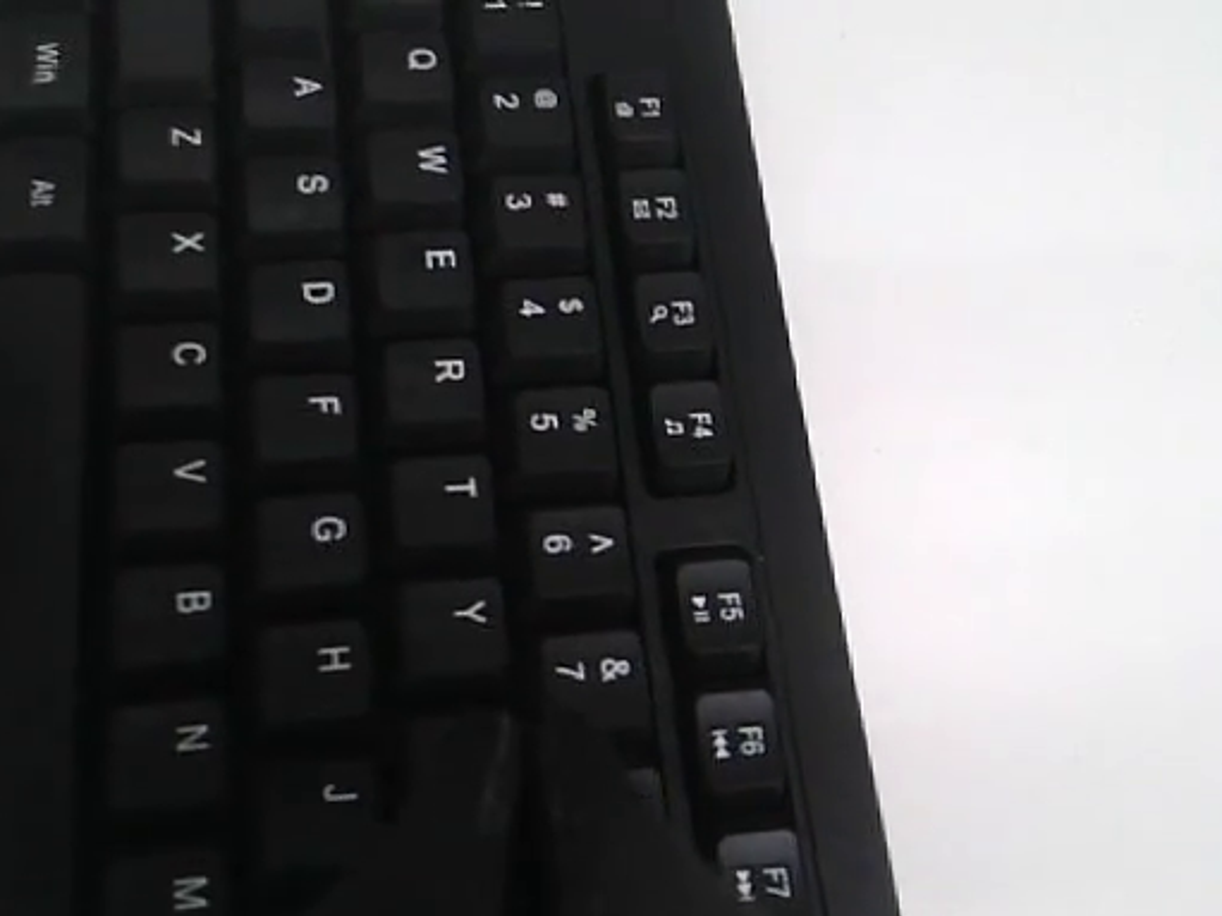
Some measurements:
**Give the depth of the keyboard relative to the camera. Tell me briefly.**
Estimated at 17.3 cm.

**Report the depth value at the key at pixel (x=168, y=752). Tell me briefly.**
That's 15.4 cm.

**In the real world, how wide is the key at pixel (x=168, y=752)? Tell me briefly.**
Looks like 1.5 cm.

